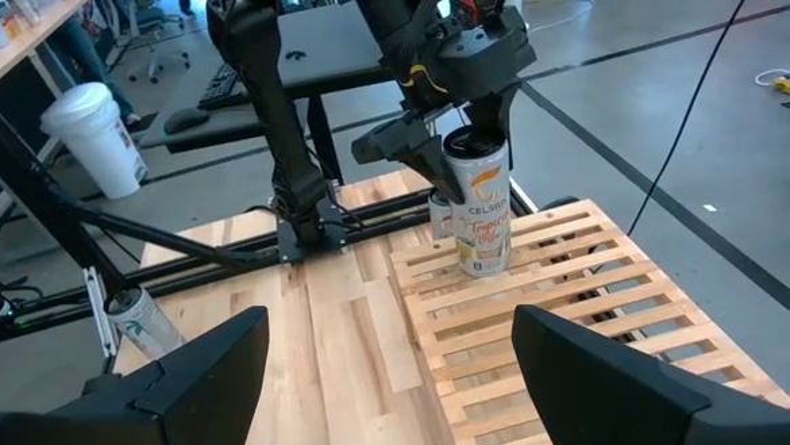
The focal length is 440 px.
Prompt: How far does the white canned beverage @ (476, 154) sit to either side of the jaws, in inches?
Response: right by 3.7 in

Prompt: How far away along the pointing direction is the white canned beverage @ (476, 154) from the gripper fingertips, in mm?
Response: around 285 mm

